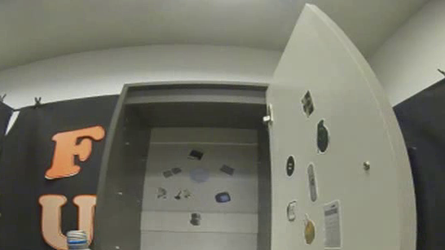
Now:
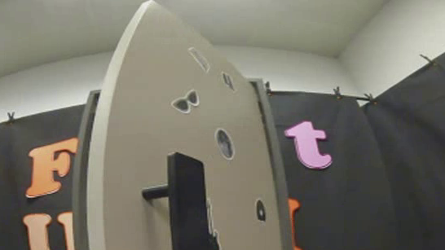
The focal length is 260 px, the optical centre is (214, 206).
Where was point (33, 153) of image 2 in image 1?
[56, 137]
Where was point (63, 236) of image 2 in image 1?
[76, 217]
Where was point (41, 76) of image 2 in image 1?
[70, 64]
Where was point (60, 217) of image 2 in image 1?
[76, 199]
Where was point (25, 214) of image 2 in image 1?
[42, 194]
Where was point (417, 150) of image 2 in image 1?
[428, 163]
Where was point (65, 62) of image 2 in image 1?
[95, 53]
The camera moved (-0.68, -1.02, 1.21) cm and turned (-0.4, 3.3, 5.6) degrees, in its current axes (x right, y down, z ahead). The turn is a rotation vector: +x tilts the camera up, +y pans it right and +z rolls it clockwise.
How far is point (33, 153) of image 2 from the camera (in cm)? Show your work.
Match in image 1: (56, 137)
Lens distortion: too large to triangulate
Estimated depth ≈ 32.4 cm
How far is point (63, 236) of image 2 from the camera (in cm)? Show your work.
Match in image 1: (76, 217)
Lens distortion: too large to triangulate
Estimated depth ≈ 31.5 cm
